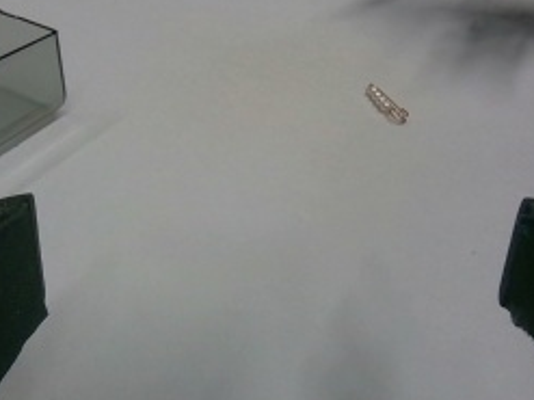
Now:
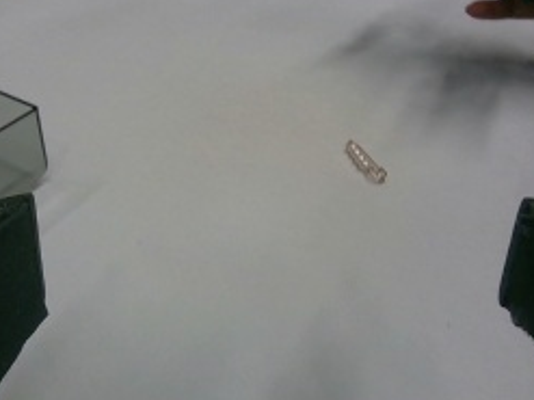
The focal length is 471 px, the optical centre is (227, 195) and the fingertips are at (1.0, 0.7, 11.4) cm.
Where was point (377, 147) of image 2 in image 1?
[398, 90]
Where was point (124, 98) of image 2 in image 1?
[142, 41]
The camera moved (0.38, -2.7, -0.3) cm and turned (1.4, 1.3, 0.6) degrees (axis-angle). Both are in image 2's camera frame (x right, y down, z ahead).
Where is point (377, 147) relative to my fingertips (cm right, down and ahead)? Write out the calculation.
Same point in image 1: (398, 90)
Lens distortion: small
With the camera's turn undone = (398, 90) rotated by (-1.4, -1.3, -0.6) degrees = (384, 101)
Disparity in y = 101 - 147 = -46 px
Pixels from centre = 101 - 195 = -94 px
Depth = (focal length * move down - pixels from centre * move ahead) / disparity = (471 * (-2.7) - (-94) * (-0.3)) / (-46) = (-1271.7 - 28.2) / (-46) = -1299.9 / (-46) = 28.3 cm
Right of the camera = (x - centre x) * depth / focal length = (377 - 227) * 28.3 / 471 = 9.0 cm
Down from the camera = (y - centre y) * depth / focal length = (147 - 195) * 28.3 / 471 = -2.9 cm
From the fingertips = (right, down, depth) - fingertips = (9.0, -2.9, 28.3) - (1.0, 0.7, 11.4) = (8.0, -3.6, 16.9) cm
If I closed now, would that point be between the fingertips? no
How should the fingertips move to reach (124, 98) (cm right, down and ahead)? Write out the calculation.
Same point in image 1: (142, 41)
Lens distortion: small
With the camera's turn undone = (142, 41) rotated by (-1.4, -1.3, -0.6) degrees = (130, 54)
Disparity in y = 54 - 98 = -44 px
Pixels from centre = 54 - 195 = -141 px
Depth = (focal length * move down - pixels from centre * move ahead) / disparity = (471 * (-2.7) - (-141) * (-0.3)) / (-44) = (-1271.7 - 42.3) / (-44) = -1314 / (-44) = 29.9 cm
Right of the camera = (x - centre x) * depth / focal length = (124 - 227) * 29.9 / 471 = -6.5 cm
Down from the camera = (y - centre y) * depth / focal length = (98 - 195) * 29.9 / 471 = -6.2 cm
From the fingertips = (right, down, depth) - fingertips = (-6.5, -6.2, 29.9) - (1.0, 0.7, 11.4) = (-7.5, -6.9, 18.5) cm
If I closed now, would that point be between the fingertips? no
